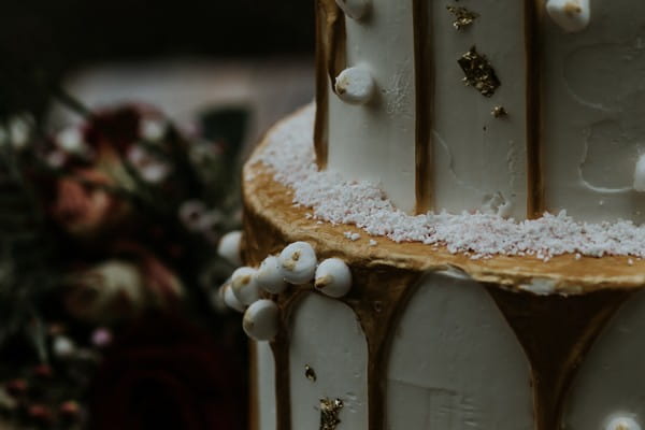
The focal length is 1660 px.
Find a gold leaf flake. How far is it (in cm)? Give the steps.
Location: (478, 72)
Edge pixels: (466, 53), (492, 94)
Span in pixels = √((492 - 466)² + (94 - 53)²) = 49 px
Actual span ≈ 1.6 cm
Distance from the camera = focal length · actual span / span in pixels = 1660 · 1.6 / 49 = 54.2 cm
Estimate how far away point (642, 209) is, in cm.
53.9
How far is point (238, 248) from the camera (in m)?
0.641
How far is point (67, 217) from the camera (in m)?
0.763
